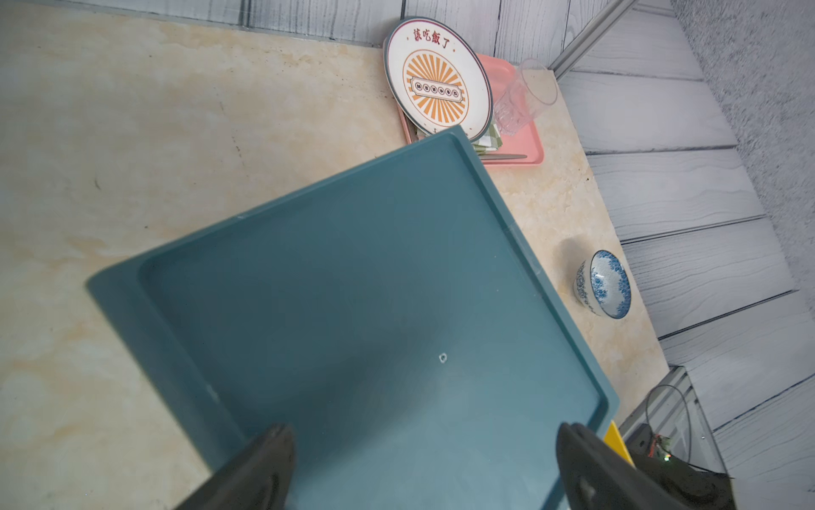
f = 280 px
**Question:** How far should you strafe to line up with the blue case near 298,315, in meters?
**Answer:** 0.048 left

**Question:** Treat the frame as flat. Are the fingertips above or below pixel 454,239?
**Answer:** below

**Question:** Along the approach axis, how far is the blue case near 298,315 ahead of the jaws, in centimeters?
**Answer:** 3.3

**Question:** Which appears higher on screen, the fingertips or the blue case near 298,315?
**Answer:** the blue case near 298,315

